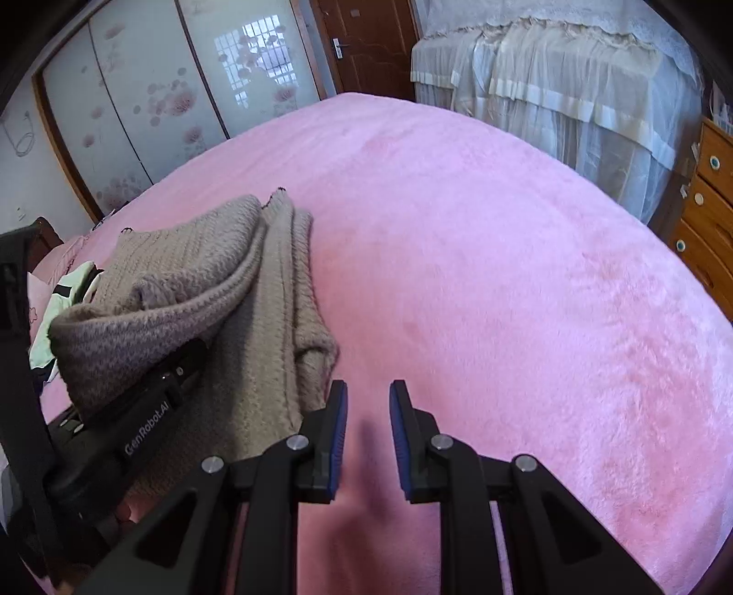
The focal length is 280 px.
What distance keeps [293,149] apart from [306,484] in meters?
0.62

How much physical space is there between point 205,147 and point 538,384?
2199mm

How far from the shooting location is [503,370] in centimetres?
14.4

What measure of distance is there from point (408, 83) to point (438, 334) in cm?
283.9

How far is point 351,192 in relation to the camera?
0.30 metres

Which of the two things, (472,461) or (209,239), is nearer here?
(472,461)

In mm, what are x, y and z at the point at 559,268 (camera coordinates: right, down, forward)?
(146, -36, 175)

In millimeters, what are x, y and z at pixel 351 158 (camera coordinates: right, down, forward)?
(-25, -244, 388)

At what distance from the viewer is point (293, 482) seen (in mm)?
65

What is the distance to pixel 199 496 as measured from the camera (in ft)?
0.17

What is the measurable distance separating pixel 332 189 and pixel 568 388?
321mm

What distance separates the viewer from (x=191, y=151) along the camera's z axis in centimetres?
145.4

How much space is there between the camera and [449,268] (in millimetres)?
196

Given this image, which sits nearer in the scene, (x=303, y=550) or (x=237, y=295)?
(x=303, y=550)

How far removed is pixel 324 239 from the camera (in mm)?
252

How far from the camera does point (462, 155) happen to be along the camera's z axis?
31.6 cm

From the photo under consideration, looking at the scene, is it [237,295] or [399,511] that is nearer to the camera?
[399,511]

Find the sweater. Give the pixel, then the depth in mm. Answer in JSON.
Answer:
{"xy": [257, 293], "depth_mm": 176}
